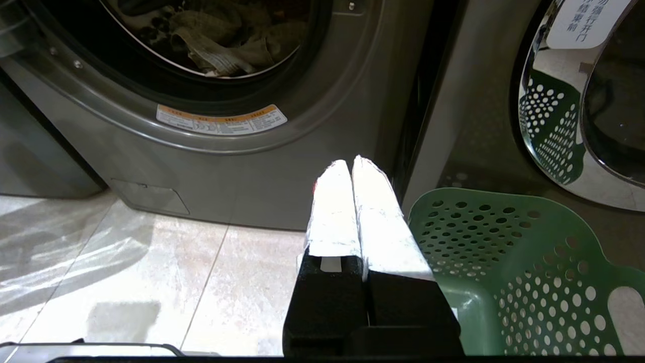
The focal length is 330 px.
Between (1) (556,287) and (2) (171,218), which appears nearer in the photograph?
(1) (556,287)

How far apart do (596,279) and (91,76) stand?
2.753 feet

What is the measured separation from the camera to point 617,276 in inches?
16.73

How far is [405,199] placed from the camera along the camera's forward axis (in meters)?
0.66

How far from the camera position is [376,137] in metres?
0.54

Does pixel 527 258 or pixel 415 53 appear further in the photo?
pixel 527 258

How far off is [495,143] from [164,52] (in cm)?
60.2

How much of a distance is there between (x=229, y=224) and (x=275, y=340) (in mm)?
304

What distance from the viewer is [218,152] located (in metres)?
0.60

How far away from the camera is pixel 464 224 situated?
1.917 feet

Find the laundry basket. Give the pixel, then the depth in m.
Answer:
(508, 242), 0.606 m

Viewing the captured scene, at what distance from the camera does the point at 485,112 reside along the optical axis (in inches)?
17.51

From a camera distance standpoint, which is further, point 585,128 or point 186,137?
point 186,137

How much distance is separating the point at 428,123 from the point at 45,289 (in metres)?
0.90

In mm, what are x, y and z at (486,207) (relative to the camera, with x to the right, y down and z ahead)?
(273, 42, 548)

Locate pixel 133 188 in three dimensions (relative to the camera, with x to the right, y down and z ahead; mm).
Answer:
(-445, 14, 752)

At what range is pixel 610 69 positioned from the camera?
1.160 feet

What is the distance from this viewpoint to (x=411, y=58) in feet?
1.43
